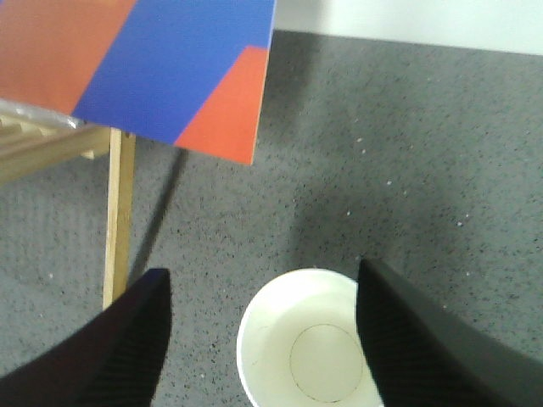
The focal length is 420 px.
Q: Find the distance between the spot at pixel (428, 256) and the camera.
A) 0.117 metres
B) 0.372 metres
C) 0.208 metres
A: B) 0.372 metres
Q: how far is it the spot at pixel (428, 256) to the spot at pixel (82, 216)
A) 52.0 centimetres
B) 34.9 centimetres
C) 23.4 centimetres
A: B) 34.9 centimetres
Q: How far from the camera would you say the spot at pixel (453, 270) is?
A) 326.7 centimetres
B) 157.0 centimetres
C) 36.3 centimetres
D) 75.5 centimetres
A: C) 36.3 centimetres
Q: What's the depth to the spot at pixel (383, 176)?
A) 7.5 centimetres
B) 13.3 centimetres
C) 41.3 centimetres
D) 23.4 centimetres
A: C) 41.3 centimetres
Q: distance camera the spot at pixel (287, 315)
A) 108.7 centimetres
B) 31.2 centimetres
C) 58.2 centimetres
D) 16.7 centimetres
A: B) 31.2 centimetres
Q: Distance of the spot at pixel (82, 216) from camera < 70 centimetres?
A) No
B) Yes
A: B) Yes
